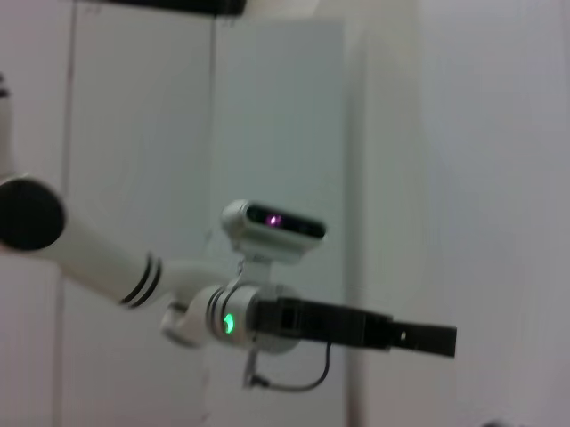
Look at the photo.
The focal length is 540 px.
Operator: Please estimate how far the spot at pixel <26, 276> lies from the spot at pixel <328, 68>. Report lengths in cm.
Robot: 102 centimetres
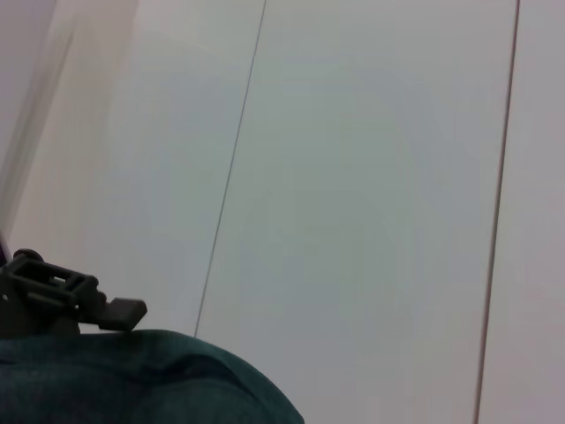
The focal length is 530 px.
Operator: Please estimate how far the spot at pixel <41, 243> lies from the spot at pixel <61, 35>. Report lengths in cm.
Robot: 61 centimetres
